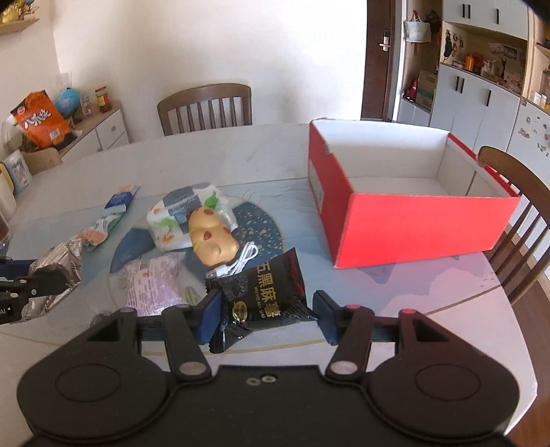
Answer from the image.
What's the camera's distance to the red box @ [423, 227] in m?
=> ~0.249 metres
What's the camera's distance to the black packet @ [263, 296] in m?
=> ~0.131 metres
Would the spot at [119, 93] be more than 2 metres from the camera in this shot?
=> no
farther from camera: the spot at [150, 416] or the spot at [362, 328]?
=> the spot at [362, 328]
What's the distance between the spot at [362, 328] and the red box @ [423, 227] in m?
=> ~0.224 metres
